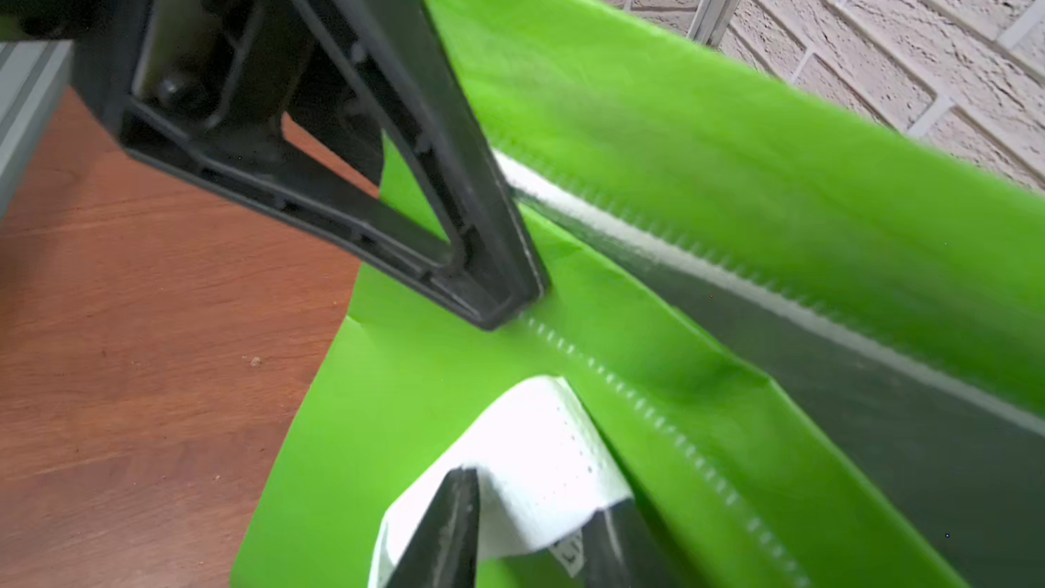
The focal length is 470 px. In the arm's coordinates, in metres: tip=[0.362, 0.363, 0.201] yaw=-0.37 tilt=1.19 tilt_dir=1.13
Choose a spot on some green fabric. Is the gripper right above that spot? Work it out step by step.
Green fabric: at (1003, 289)
Where the gripper would land: (536, 497)
Gap right in the picture ≈ 0.044 m
Gap up in the picture ≈ 0.008 m
Picture right, in the arm's axes = (cos(yaw), sin(yaw)) = (cos(-0.37), sin(-0.37)) = (0.932, -0.362)
Picture up, in the arm's axes = (-sin(yaw), cos(yaw)) = (0.362, 0.932)
Move = gap right · picture right + gap up · picture up = 0.044 · (0.932, -0.362) + 0.008 · (0.362, 0.932) = (0.044, -0.008) m
Goal = tip + move = (0.362, 0.363) + (0.044, -0.008) = (0.406, 0.355) m
Length of the move = √(0.044² + (-0.008)²) = 0.045 m
Lined up (within 0.02 m)? 0.045 ≥ 0.02, so no
